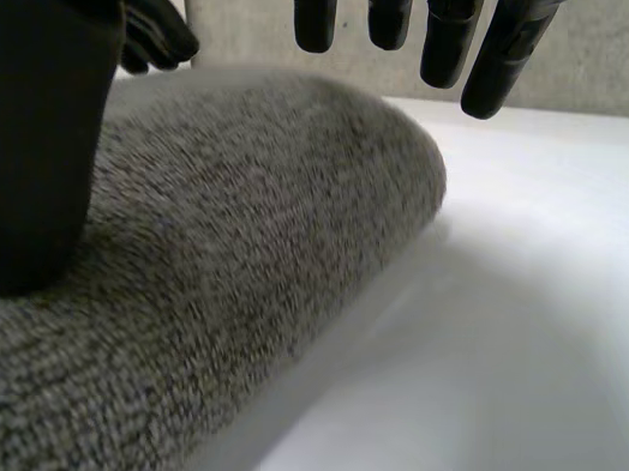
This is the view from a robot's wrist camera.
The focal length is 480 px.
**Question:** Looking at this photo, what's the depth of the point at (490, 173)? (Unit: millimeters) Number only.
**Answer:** 345

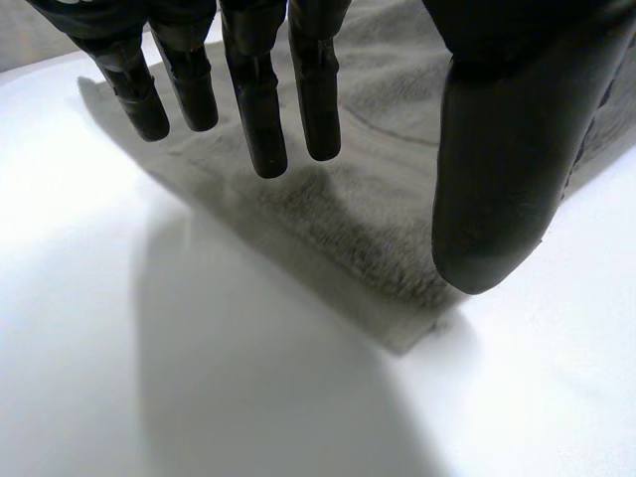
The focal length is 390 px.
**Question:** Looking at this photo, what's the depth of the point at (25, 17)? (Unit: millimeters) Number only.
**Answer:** 589

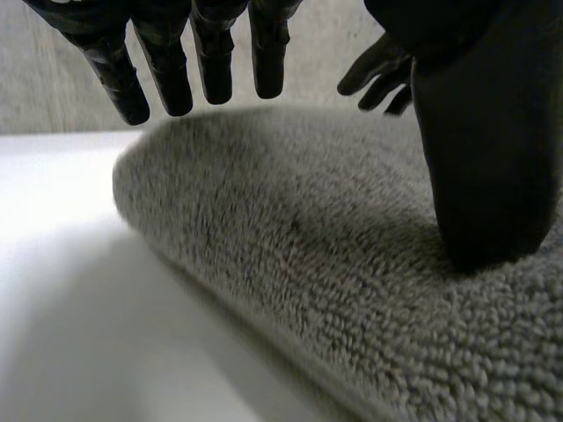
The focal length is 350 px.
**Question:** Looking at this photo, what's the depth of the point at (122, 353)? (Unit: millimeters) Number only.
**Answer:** 169

